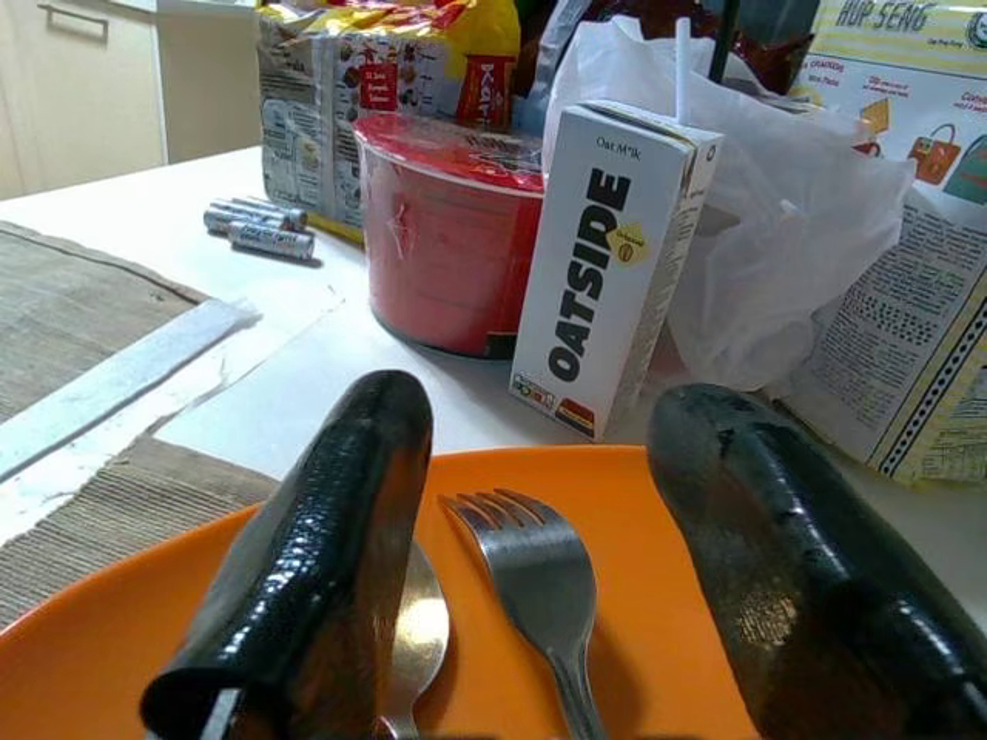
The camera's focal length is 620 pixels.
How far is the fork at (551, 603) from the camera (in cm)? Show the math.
True span ≈ 2.3 cm
Edge pixels: (512, 625), (596, 580)
Apparent span = sqrt((596 - 512)^2 + (625 - 580)^2) = 95 px
Depth = focal length * true span / apparent span = 620 * 2.3 / 95 = 15.0 cm
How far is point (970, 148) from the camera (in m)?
0.203
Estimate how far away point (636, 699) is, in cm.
13.7
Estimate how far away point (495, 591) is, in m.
0.148
